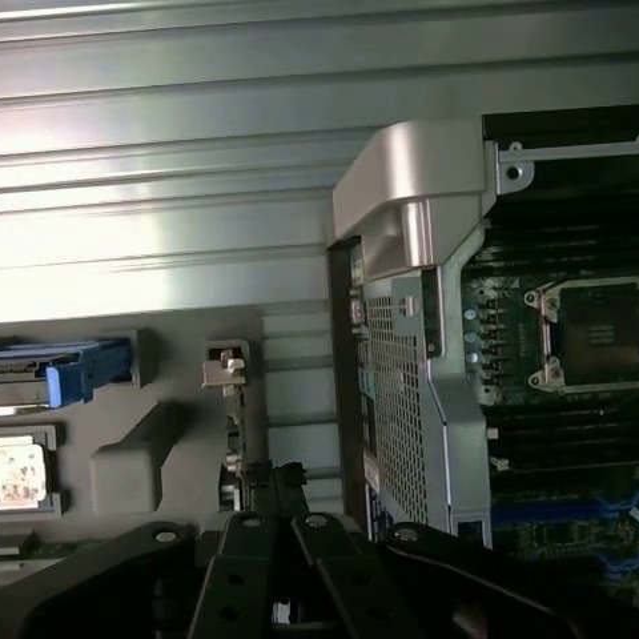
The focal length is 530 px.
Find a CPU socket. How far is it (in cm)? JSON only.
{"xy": [601, 325], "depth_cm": 34.8}
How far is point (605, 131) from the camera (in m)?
0.20
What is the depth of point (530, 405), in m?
0.35
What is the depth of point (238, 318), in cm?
36.6
